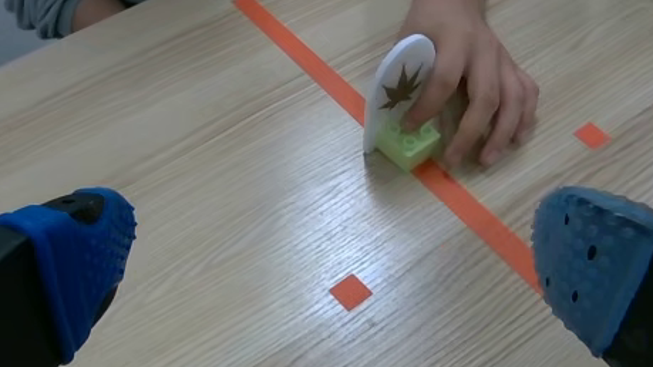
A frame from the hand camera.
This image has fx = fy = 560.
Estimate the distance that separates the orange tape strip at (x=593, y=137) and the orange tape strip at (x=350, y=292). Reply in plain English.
21.6 centimeters
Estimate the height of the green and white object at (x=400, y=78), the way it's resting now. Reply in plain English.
It's 8.9 centimeters tall.
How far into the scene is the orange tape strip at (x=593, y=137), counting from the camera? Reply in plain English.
I'd estimate 40.4 centimeters.
